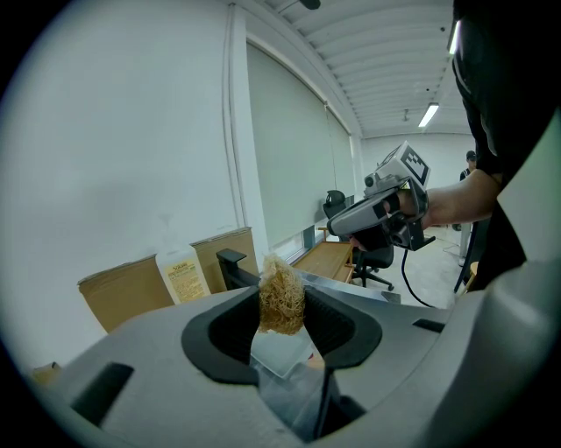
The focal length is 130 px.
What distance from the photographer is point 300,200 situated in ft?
4.024

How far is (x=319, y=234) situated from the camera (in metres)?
1.530

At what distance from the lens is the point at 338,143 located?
222.0cm

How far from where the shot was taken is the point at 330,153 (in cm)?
185.8

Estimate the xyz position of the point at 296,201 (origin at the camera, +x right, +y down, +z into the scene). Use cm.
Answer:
(15.8, -18.3, 118.6)

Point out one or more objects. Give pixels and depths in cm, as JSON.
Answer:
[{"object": "scrubber", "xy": [280, 298], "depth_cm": 8.6}]

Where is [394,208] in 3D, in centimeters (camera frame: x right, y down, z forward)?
(15.9, -1.8, 15.0)

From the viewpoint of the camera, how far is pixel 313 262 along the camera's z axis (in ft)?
2.924

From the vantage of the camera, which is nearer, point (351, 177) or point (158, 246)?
point (158, 246)

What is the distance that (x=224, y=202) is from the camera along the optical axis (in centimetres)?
48.9

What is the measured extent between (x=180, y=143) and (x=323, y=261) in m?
0.991

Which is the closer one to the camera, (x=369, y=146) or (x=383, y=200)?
(x=383, y=200)

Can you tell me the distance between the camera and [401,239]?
151 mm

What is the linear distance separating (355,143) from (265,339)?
14.388ft

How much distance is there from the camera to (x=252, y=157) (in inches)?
21.23

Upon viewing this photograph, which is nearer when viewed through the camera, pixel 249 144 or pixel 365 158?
pixel 249 144

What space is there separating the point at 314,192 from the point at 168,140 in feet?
4.424

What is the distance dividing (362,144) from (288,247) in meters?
4.412
